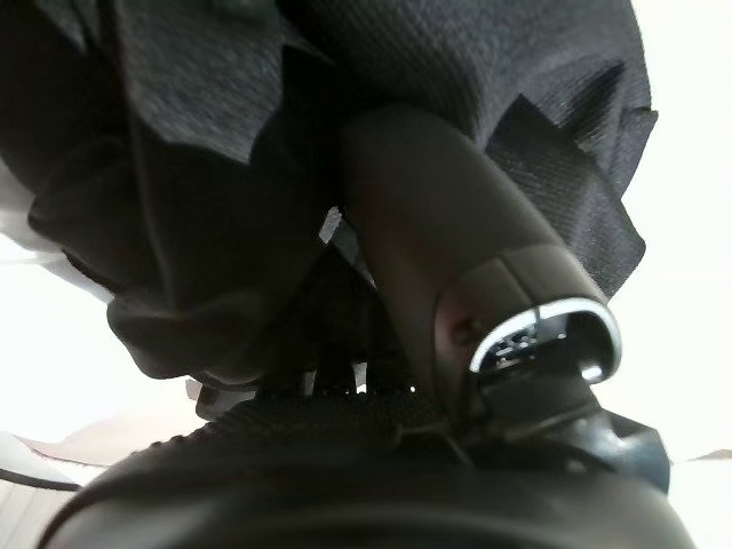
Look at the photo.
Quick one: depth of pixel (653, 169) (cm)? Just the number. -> 14
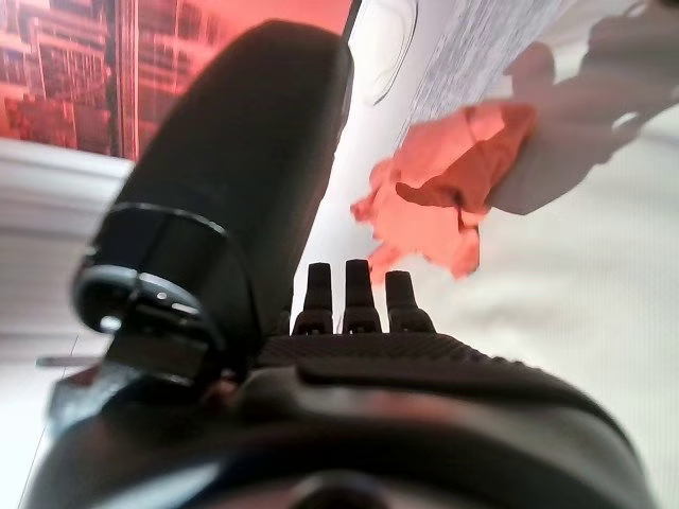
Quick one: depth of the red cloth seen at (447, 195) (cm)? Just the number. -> 33
